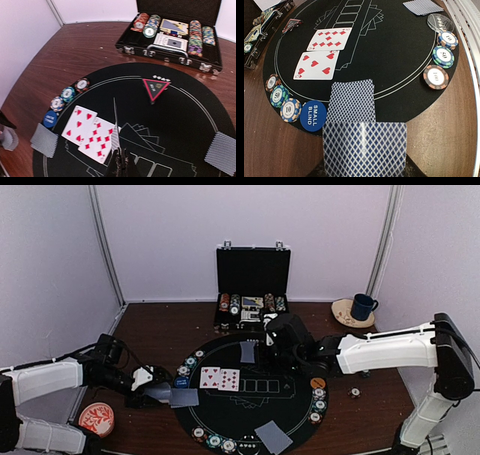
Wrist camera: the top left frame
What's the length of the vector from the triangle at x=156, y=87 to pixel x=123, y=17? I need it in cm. about 37.4 cm
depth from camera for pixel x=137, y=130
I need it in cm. about 23.6 cm
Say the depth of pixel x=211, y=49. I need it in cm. about 27.8 cm
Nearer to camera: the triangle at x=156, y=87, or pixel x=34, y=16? the triangle at x=156, y=87
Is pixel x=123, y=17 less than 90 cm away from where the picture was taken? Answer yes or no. yes
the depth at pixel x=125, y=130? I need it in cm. about 24.1 cm
